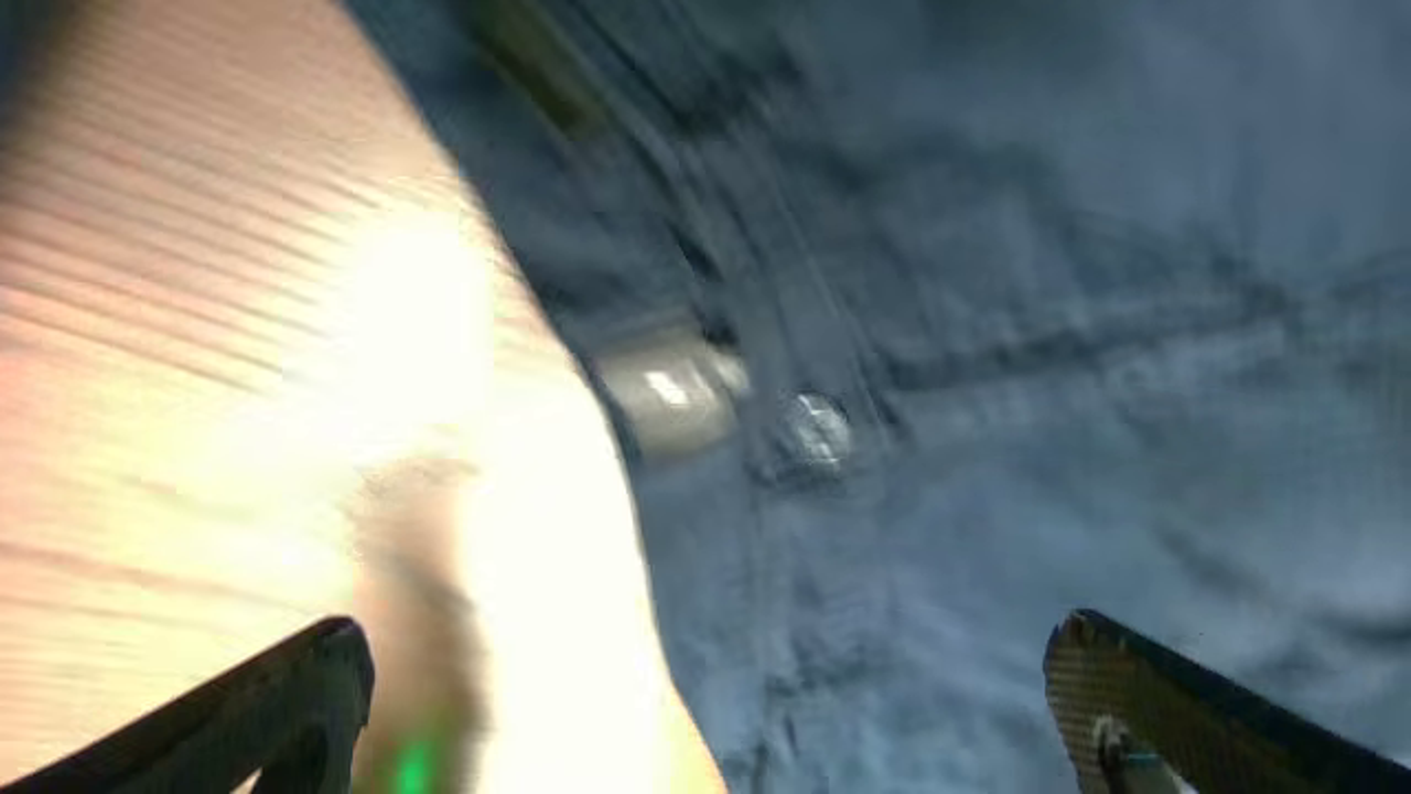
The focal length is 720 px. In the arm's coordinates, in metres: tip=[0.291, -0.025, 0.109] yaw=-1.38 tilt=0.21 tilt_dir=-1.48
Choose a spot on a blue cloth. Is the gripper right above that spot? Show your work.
Blue cloth: at (1021, 217)
Going straight down, the gripper lands at: (620, 323)
Error right in the image: about 0.118 m
Error up in the image: about 0.025 m
Image right, in the arm's axes = (cos(yaw), sin(yaw)) = (cos(-1.38), sin(-1.38)) = (0.190, -0.982)
Image up, in the arm's axes = (-sin(yaw), cos(yaw)) = (0.982, 0.190)
Move = error right * image right + error up * image up = 0.118 * (0.190, -0.982) + 0.025 * (0.982, 0.190) = (0.047, -0.111) m
Target = tip + move = (0.291, -0.025) + (0.047, -0.111) = (0.338, -0.136) m
Distance to move = sqrt(0.047^2 + (-0.111)^2) = 0.121 m
Lined up (within 0.02 m)? 0.121 >= 0.02, so no
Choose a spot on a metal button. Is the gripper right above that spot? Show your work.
Metal button: at (821, 431)
Going straight down, the gripper lands at: (620, 323)
Error right in the image: about 0.062 m
Error up in the image: about -0.042 m
Image right, in the arm's axes = (cos(yaw), sin(yaw)) = (cos(-1.38), sin(-1.38)) = (0.190, -0.982)
Image up, in the arm's axes = (-sin(yaw), cos(yaw)) = (0.982, 0.190)
Move = error right * image right + error up * image up = 0.062 * (0.190, -0.982) + (-0.042) * (0.982, 0.190) = (-0.029, -0.069) m
Target = tip + move = (0.291, -0.025) + (-0.029, -0.069) = (0.262, -0.094) m
Distance to move = sqrt((-0.029)^2 + (-0.069)^2) = 0.075 m
Lined up (within 0.02 m)? 0.075 >= 0.02, so no
